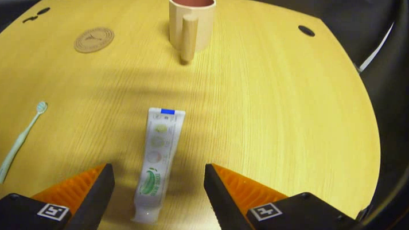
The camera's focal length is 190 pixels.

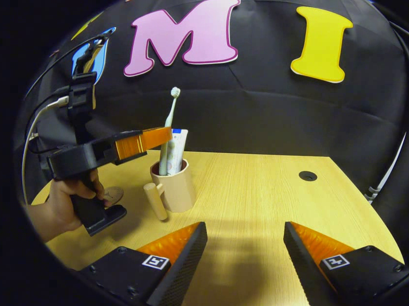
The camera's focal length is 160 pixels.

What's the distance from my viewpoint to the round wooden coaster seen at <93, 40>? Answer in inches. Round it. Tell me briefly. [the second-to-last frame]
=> Roughly 12 inches from the viewpoint.
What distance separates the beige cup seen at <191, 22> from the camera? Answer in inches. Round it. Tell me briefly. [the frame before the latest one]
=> Roughly 9 inches.
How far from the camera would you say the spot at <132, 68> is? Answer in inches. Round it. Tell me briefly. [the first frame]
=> Roughly 11 inches from the viewpoint.
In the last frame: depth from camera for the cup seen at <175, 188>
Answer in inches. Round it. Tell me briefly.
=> 11 inches.
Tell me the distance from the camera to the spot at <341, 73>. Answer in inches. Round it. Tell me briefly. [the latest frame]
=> Close to 10 inches.
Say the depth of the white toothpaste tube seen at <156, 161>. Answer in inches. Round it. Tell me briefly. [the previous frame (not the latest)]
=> 8 inches or so.
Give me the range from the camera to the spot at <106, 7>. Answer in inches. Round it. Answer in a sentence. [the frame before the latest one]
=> Its depth is about 15 inches.
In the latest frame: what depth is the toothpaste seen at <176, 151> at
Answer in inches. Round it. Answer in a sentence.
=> The toothpaste seen at <176, 151> sits about 12 inches away.
